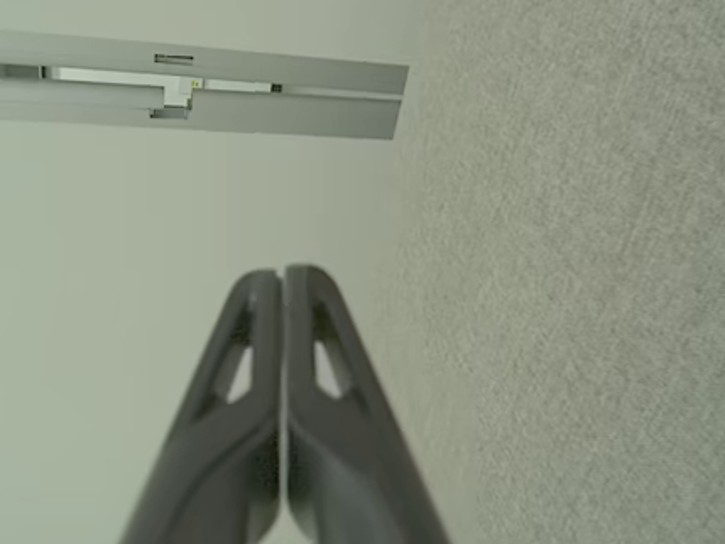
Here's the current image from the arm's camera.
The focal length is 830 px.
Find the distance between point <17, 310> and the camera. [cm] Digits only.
84.8

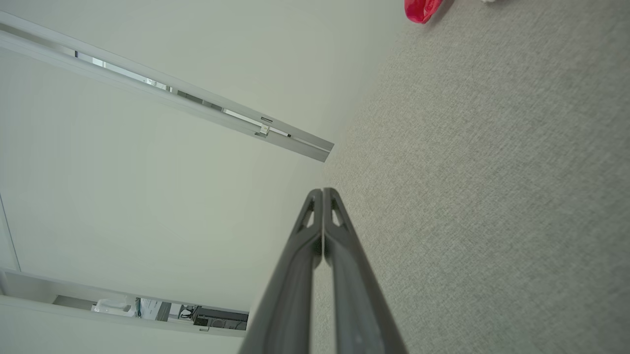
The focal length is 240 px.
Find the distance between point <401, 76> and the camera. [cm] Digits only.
30.4

